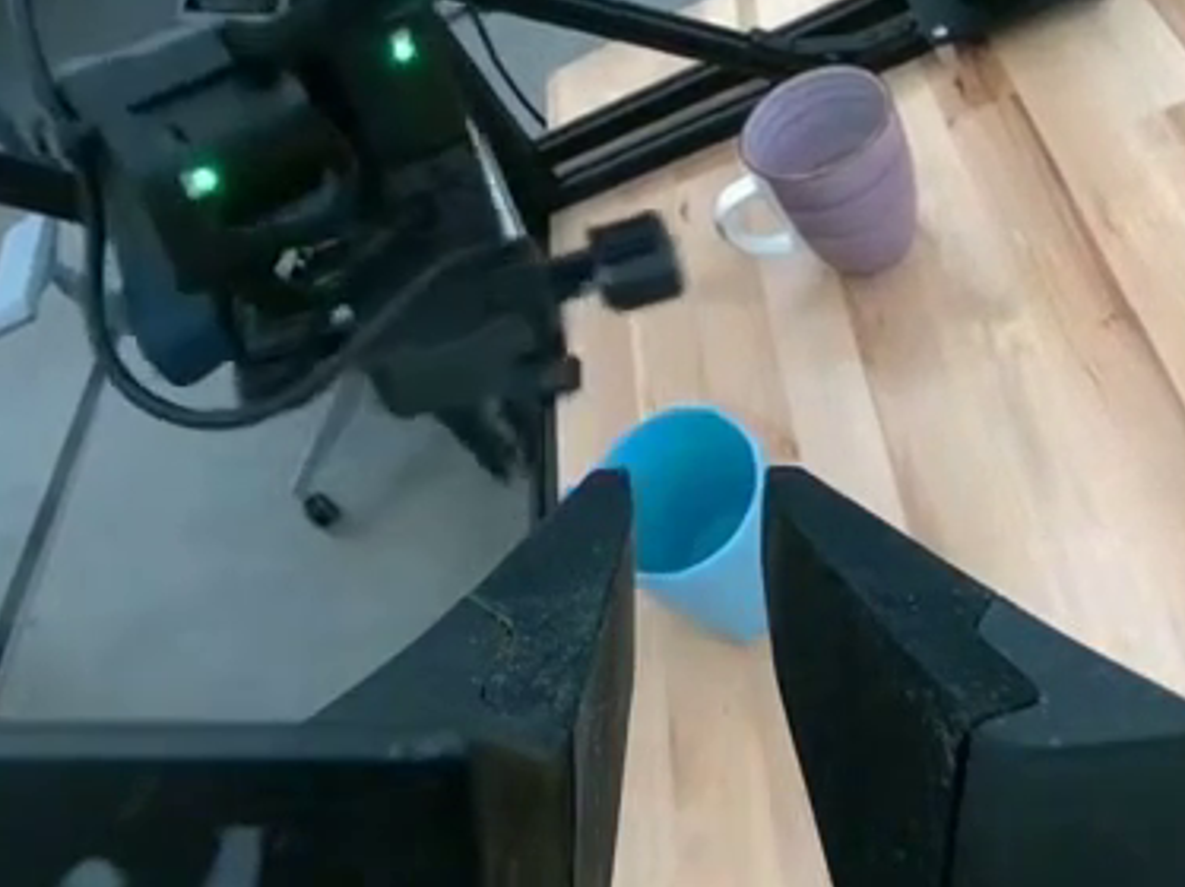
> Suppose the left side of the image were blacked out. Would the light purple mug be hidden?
No
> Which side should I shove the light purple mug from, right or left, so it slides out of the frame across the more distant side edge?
Right
